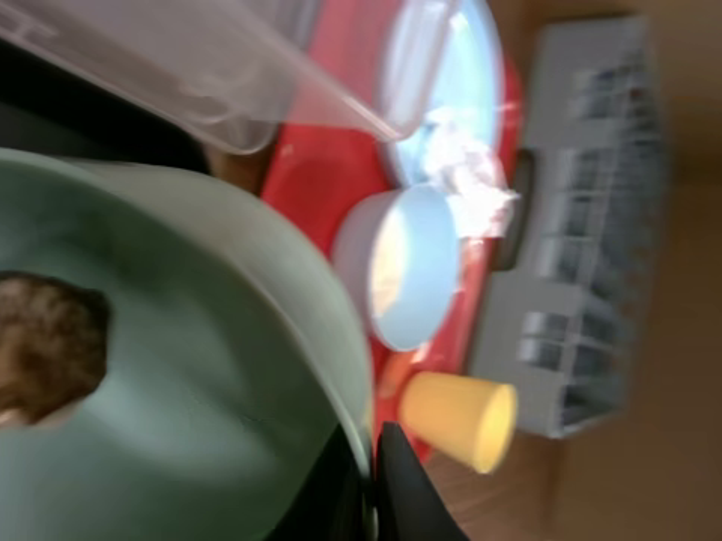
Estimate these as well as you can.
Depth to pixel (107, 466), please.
Roughly 13.3 cm
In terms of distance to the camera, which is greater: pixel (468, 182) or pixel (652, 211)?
Pixel (652, 211)
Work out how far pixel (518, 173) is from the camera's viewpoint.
Roughly 57.3 cm
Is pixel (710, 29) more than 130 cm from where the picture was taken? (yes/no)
No
